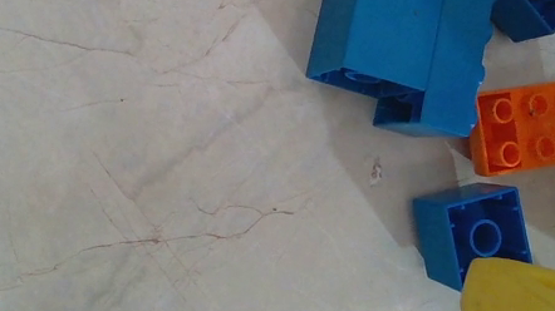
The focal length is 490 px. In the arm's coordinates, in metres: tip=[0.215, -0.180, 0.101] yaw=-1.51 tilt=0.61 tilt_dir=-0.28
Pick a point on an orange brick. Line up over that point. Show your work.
Orange brick: at (533, 127)
Where the gripper would land: (158, 227)
Error right in the image ~ 0.141 m
Error up in the image ~ 0.035 m
Image right, in the arm's axes = (cos(yaw), sin(yaw)) = (cos(-1.51), sin(-1.51)) = (0.061, -0.998)
Image up, in the arm's axes = (-sin(yaw), cos(yaw)) = (0.998, 0.061)
Move = error right * image right + error up * image up = 0.141 * (0.061, -0.998) + 0.035 * (0.998, 0.061) = (0.044, -0.139) m
Target = tip + move = (0.215, -0.180) + (0.044, -0.139) = (0.259, -0.319) m
Length of the move = sqrt(0.044**2 + (-0.139)**2) = 0.146 m
Lined up to begin with (within 0.02 m)? 0.146 >= 0.02, so no
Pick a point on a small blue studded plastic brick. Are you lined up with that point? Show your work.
Small blue studded plastic brick: at (378, 16)
Where the gripper would land: (158, 227)
Error right in the image ~ 0.069 m
Error up in the image ~ 0.071 m
Image right, in the arm's axes = (cos(yaw), sin(yaw)) = (cos(-1.51), sin(-1.51)) = (0.061, -0.998)
Image up, in the arm's axes = (-sin(yaw), cos(yaw)) = (0.998, 0.061)
Move = error right * image right + error up * image up = 0.069 * (0.061, -0.998) + 0.071 * (0.998, 0.061) = (0.075, -0.065) m
Target = tip + move = (0.215, -0.180) + (0.075, -0.065) = (0.290, -0.245) m
Length of the move = sqrt(0.075**2 + (-0.065)**2) = 0.099 m
Lined up (within 0.02 m)? 0.099 >= 0.02, so no
